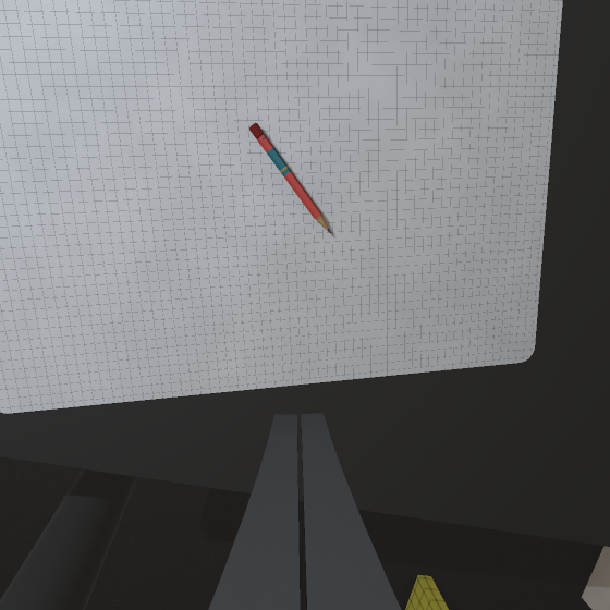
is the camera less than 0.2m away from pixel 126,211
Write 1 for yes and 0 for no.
0

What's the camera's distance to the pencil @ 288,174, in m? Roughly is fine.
0.36m

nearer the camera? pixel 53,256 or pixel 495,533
pixel 53,256

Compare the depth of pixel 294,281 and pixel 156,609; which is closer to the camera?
pixel 294,281

